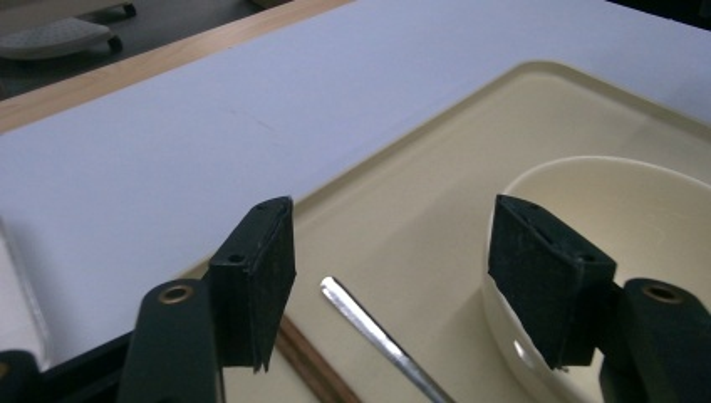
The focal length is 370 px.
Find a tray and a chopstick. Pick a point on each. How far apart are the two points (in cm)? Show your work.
Tray: pixel (391, 230), depth ≈ 22.2 cm
Chopstick: pixel (299, 346), depth ≈ 17.3 cm
Offset in the image plane ≈ 7.0 cm
Depth offset = 22.2 - 17.3 = 4.9 cm
Straight-line distance = sqrt(offset in the image plane^2 + depth offset^2) = sqrt(7.0^2 + 4.9^2) = 8.5 cm
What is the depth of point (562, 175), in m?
0.170
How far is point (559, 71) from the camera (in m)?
0.323
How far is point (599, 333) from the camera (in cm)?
7.1
